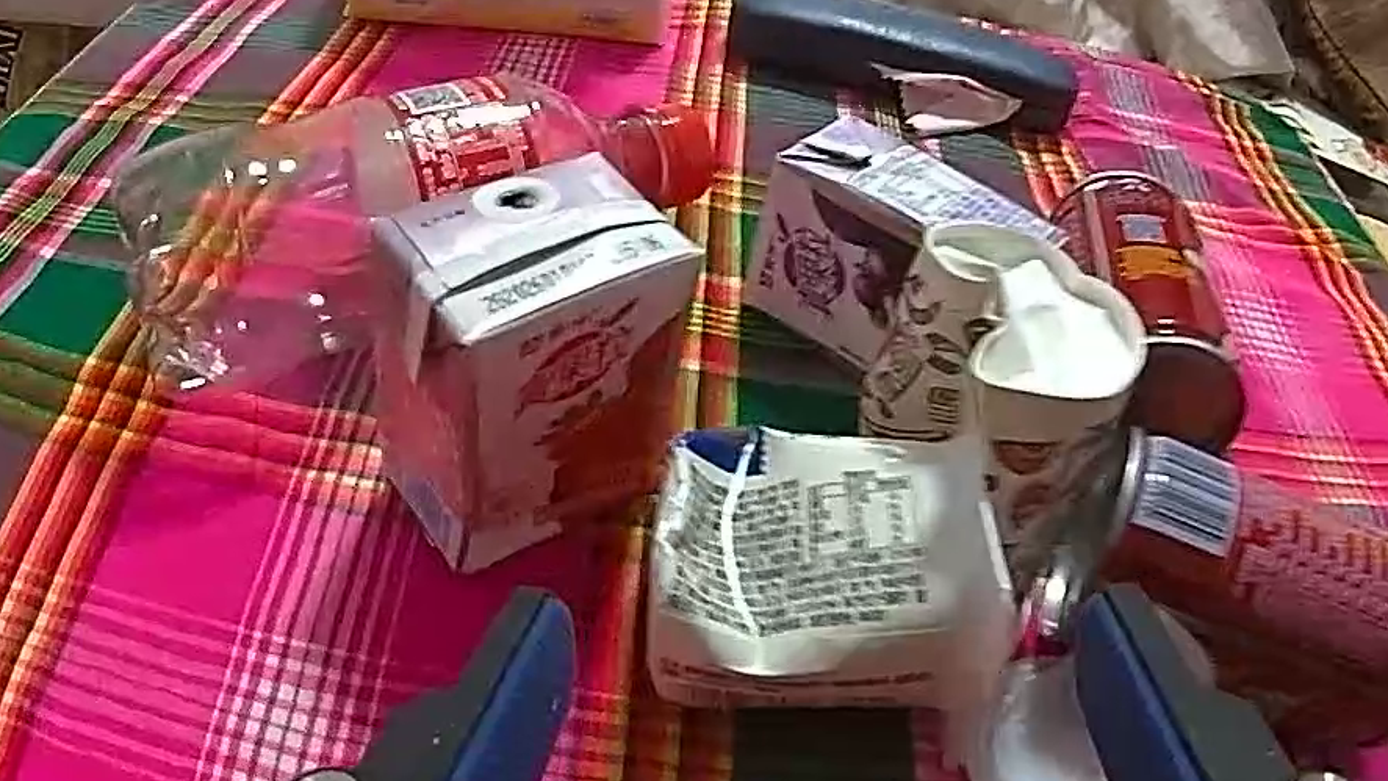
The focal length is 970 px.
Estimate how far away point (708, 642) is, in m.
0.150
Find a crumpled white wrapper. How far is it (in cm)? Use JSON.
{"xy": [800, 561], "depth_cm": 16.2}
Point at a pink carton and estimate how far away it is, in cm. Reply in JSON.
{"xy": [521, 384], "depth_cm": 15.8}
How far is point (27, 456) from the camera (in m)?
0.169
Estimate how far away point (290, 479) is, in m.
0.190
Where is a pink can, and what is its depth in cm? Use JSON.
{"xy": [1287, 576], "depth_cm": 17.2}
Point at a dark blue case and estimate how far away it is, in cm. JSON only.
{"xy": [895, 46], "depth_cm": 36.9}
